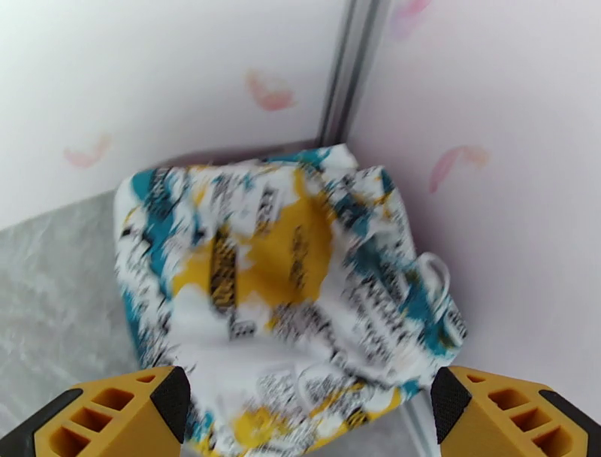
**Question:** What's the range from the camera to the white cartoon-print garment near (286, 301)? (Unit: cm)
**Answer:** about 21.5cm

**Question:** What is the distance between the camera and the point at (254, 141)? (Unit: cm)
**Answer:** about 38.9cm

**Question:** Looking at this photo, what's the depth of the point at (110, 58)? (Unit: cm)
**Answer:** about 21.4cm

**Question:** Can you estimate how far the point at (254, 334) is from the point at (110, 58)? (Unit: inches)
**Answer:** about 10.9in

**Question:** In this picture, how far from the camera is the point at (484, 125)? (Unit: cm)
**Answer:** about 19.9cm

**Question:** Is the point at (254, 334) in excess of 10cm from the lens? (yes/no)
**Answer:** yes

